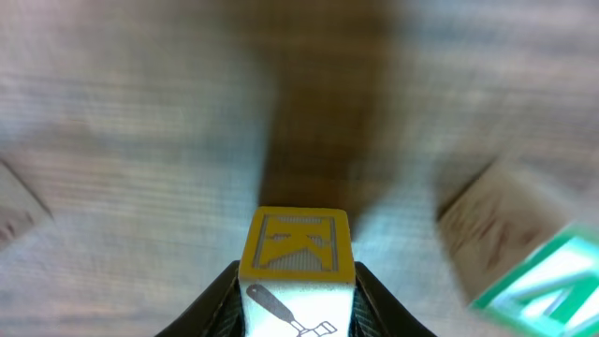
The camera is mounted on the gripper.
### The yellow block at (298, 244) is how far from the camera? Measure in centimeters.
8.3 cm

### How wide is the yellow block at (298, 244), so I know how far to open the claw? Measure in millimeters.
29 mm

